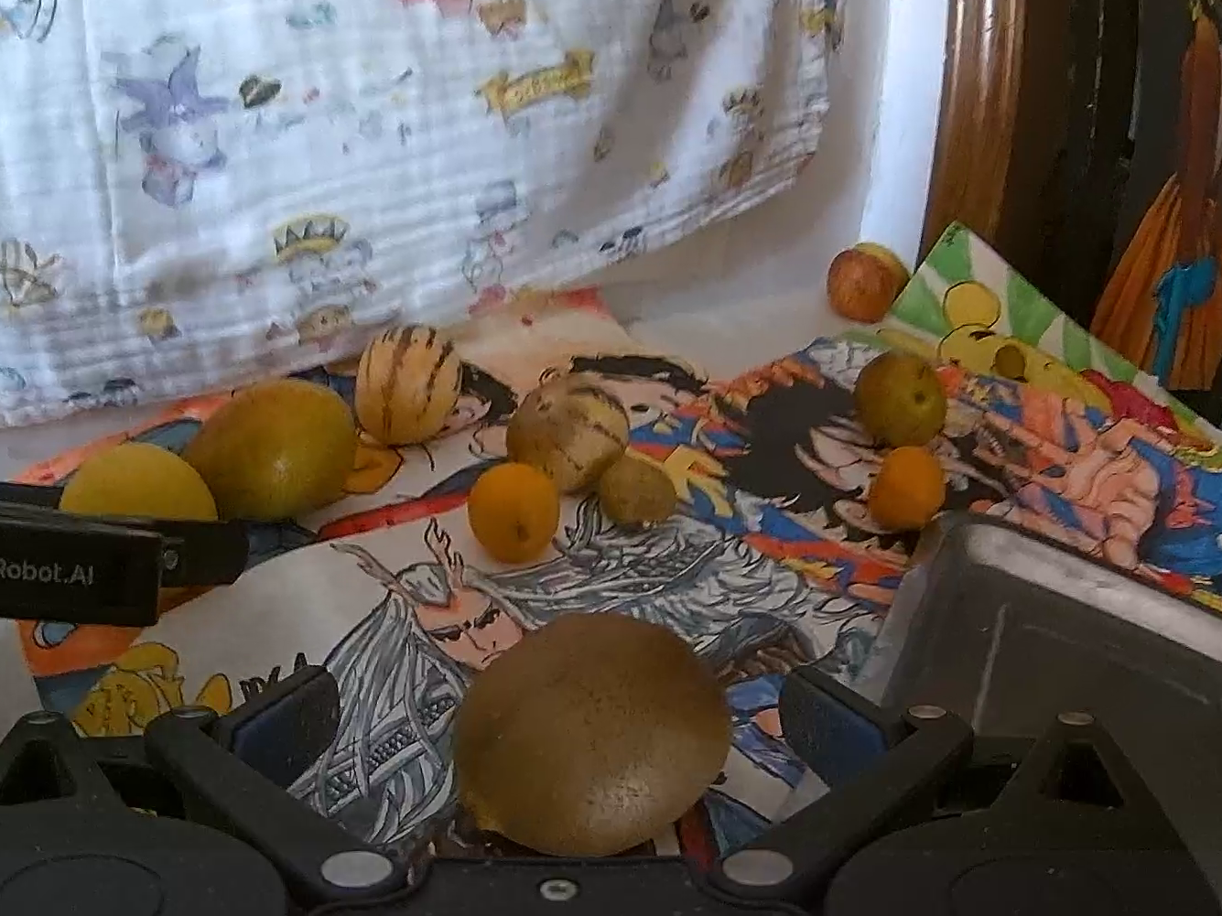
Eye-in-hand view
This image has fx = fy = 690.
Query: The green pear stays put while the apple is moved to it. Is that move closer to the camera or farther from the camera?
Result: closer
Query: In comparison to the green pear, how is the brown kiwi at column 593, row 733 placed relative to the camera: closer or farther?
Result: closer
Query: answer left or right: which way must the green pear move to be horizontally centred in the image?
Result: left
